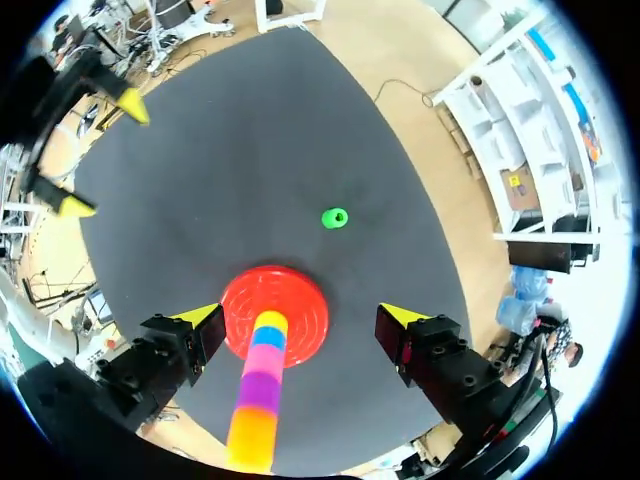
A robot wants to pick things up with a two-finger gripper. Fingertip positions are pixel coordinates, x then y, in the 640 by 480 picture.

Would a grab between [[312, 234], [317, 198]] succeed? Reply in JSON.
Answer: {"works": false, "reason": "misses"}

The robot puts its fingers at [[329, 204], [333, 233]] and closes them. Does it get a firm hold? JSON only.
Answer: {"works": true}

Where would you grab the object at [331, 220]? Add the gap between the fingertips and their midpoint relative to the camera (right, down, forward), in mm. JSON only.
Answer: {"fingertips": [[328, 203], [337, 234]], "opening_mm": 45, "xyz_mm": [35, -21, 292]}

